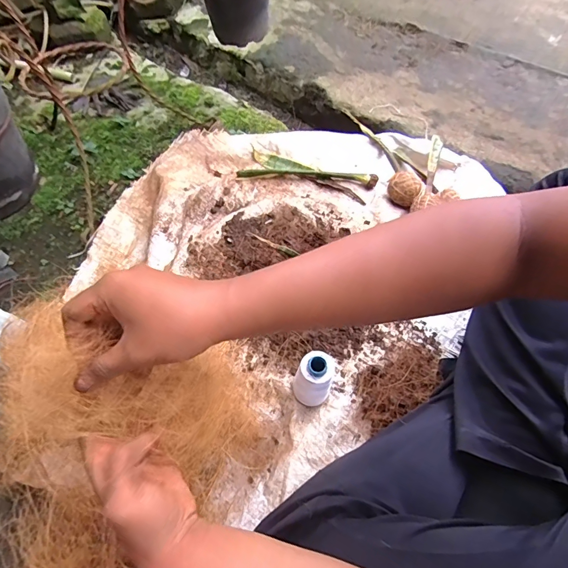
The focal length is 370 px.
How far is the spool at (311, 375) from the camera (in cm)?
52.4
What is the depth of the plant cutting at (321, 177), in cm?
80.3
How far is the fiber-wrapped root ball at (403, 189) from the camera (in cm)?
75.9
